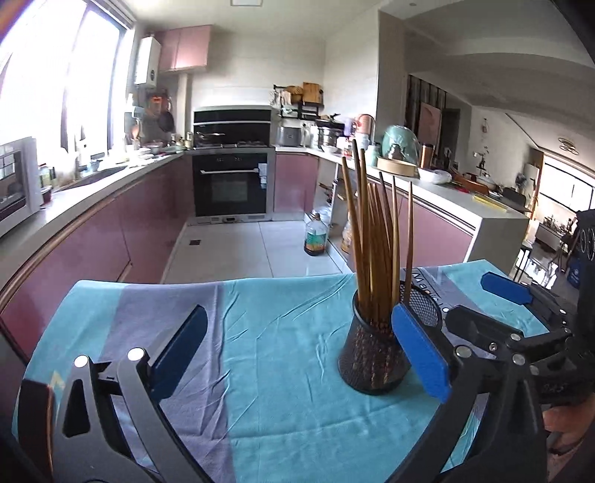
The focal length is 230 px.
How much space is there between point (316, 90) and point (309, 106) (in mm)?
231

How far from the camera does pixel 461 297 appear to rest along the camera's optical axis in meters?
0.36

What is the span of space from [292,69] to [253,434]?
3.12 metres

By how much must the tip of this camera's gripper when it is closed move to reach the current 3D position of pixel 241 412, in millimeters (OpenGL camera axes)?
(-59, -143, -50)

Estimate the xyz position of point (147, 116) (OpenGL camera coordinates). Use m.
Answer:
(-1.650, 1.342, -1.800)

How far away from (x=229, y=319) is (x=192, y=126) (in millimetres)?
2699

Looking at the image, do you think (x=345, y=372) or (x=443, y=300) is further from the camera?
(x=443, y=300)

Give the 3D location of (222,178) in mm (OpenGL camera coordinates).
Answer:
(-778, 630, -2176)

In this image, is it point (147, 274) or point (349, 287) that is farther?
point (147, 274)

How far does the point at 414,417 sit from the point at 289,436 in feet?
0.46

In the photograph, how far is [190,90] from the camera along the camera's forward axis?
2.07m

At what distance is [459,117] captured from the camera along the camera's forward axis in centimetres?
311.8

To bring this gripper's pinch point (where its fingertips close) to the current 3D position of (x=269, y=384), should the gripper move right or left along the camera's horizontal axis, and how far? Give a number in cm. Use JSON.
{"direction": "left", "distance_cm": 3.3}

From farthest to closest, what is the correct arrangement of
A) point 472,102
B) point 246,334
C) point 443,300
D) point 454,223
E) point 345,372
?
point 472,102, point 454,223, point 443,300, point 246,334, point 345,372

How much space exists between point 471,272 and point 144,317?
0.68 metres

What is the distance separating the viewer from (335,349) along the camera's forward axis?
0.27 metres

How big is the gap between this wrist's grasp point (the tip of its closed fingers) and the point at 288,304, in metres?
0.22

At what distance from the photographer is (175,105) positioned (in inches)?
82.09

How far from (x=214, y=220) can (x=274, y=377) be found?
2.34 meters

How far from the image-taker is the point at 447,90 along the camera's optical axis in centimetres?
276.0

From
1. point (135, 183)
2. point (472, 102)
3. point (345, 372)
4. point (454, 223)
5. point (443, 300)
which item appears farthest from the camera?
point (472, 102)

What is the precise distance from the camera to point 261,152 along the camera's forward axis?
7.070ft

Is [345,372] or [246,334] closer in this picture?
[345,372]

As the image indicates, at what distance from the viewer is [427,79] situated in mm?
2576

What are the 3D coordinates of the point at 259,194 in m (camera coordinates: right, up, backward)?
(-0.426, 0.480, -2.372)

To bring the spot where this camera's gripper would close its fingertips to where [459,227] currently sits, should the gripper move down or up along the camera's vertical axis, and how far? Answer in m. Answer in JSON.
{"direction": "up", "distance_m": 0.078}

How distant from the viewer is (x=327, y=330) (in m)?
0.30
